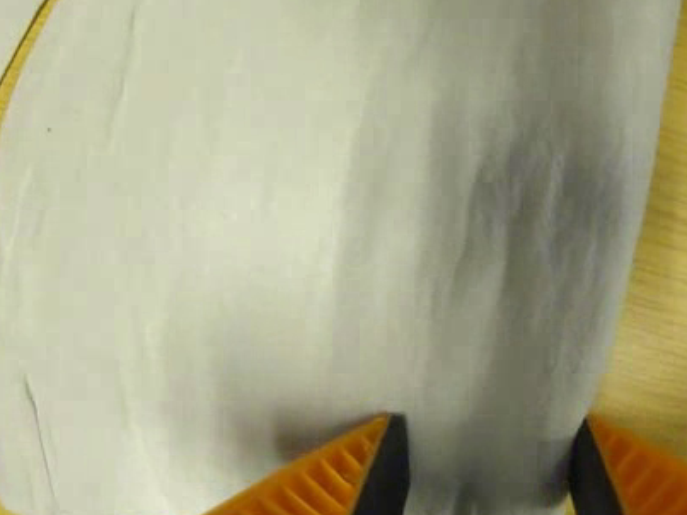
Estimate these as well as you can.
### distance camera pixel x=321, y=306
Seen from the camera, pixel x=321, y=306 lies at a depth of 0.149 meters.

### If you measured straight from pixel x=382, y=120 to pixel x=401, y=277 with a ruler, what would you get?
A straight line from pixel x=382, y=120 to pixel x=401, y=277 would be 0.048 meters long.

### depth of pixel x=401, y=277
Pixel x=401, y=277 appears at a camera distance of 0.141 meters.

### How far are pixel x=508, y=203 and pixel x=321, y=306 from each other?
The actual distance between pixel x=508, y=203 and pixel x=321, y=306 is close to 0.059 meters.

